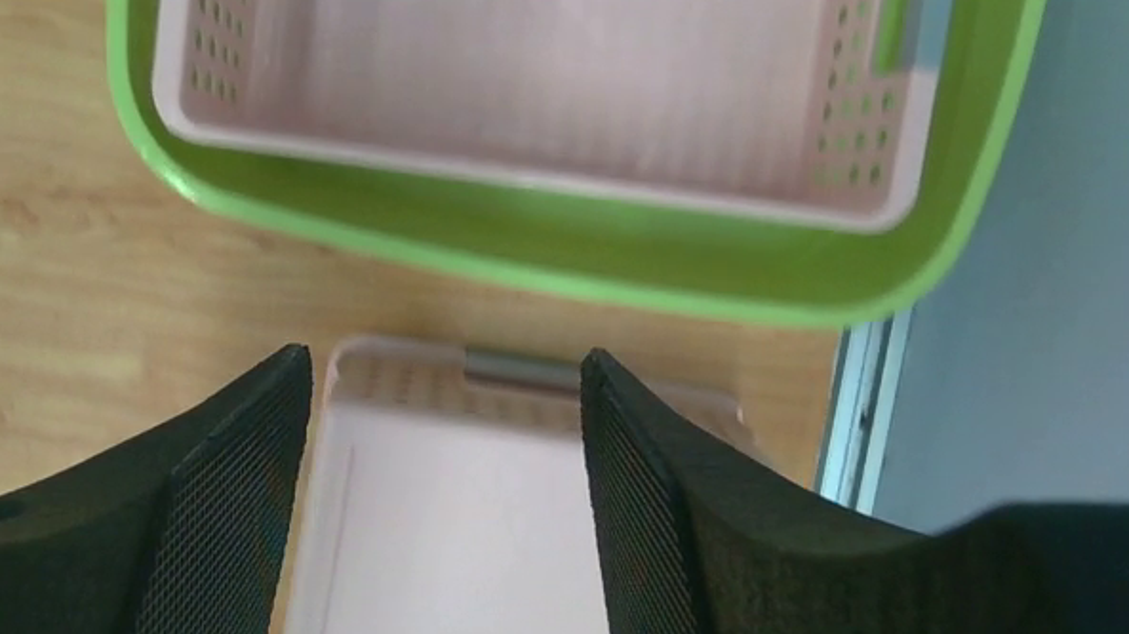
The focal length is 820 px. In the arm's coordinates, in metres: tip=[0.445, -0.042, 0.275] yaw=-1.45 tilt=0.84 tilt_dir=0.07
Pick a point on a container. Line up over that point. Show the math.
Container: at (693, 261)
Spot straight below the gripper: (439, 283)
Offset right in the image ≈ 0.112 m
Offset up in the image ≈ 0.011 m
Image right, in the arm's axes = (cos(yaw), sin(yaw)) = (cos(-1.45), sin(-1.45)) = (0.121, -0.993)
Image up, in the arm's axes = (-sin(yaw), cos(yaw)) = (0.993, 0.121)
Move = offset right × image right + offset up × image up = 0.112 × (0.121, -0.993) + 0.011 × (0.993, 0.121) = (0.024, -0.110) m
Goal = tip + move = (0.445, -0.042) + (0.024, -0.110) = (0.469, -0.152) m
Distance to move = √(0.024² + (-0.110)²) = 0.113 m
Lined up before moving (within 0.02 m)? 0.113 ≥ 0.02, so no
